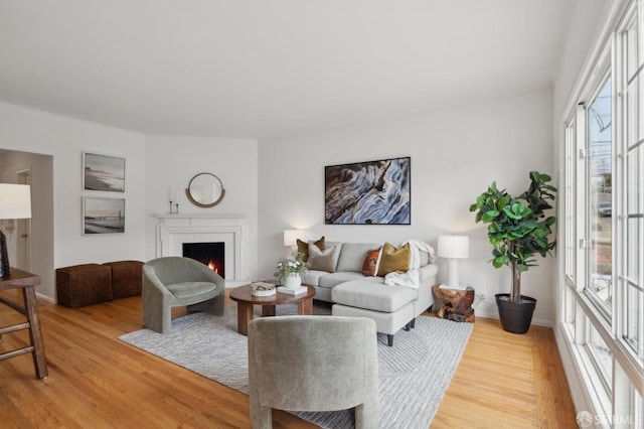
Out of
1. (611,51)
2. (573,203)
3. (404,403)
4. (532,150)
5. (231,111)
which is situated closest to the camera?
(611,51)

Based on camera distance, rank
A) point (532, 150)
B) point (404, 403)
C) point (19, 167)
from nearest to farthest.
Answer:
point (404, 403)
point (532, 150)
point (19, 167)

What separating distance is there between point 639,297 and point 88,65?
165 inches

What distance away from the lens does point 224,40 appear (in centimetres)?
258

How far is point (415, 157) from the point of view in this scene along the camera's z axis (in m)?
4.34

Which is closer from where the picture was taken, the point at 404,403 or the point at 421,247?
the point at 404,403

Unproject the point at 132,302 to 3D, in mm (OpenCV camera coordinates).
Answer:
(-2680, 1244, 4531)

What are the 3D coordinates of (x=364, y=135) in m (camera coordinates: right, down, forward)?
(0.64, -1.18, 4.78)

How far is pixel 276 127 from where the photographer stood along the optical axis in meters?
5.10

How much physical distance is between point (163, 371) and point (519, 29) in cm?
385

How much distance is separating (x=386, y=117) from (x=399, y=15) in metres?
2.32

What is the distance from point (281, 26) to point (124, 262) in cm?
433

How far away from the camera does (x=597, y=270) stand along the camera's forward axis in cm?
205

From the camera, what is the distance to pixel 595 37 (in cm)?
164

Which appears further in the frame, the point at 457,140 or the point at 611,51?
the point at 457,140

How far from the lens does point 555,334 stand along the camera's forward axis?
3.13 meters

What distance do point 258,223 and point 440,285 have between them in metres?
3.38

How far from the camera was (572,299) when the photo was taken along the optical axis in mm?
2686

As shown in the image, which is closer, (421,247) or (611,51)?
(611,51)

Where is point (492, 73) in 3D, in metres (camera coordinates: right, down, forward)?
(1.70, -1.41, 3.20)

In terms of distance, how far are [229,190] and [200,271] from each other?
6.91 feet

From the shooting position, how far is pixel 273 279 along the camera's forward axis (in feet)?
18.2

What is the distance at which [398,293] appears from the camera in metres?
3.06
